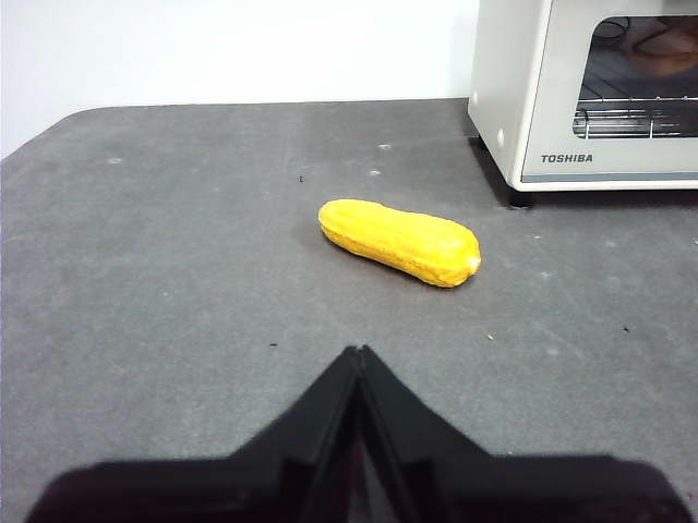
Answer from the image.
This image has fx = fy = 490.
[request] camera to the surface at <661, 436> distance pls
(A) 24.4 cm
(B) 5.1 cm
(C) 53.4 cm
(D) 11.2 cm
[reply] (A)
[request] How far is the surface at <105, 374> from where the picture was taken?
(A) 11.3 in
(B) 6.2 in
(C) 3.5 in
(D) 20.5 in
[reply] (A)
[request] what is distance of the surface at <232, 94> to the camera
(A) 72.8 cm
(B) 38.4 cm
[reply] (A)
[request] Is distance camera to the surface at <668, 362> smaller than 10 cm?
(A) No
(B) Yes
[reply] (A)
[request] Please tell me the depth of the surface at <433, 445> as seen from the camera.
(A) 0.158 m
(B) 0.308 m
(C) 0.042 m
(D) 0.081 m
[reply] (D)
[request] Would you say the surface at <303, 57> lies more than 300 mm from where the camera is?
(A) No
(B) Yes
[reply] (B)
